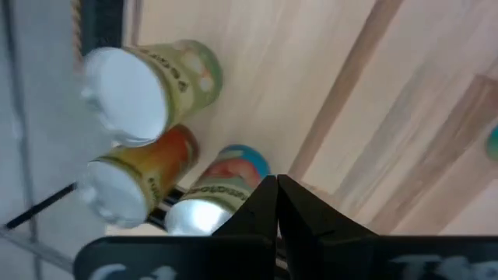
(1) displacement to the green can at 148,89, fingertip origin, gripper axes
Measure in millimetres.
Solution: left 76 mm, up 33 mm, forward 64 mm
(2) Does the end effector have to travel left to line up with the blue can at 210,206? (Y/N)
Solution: Y
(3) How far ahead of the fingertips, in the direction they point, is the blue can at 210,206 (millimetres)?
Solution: 65 mm
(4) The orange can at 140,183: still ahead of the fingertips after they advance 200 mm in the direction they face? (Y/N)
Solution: N
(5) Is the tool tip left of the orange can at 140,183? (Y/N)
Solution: N
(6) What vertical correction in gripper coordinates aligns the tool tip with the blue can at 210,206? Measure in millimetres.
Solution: down 54 mm
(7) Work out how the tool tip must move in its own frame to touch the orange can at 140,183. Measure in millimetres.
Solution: left 99 mm, down 43 mm, forward 80 mm
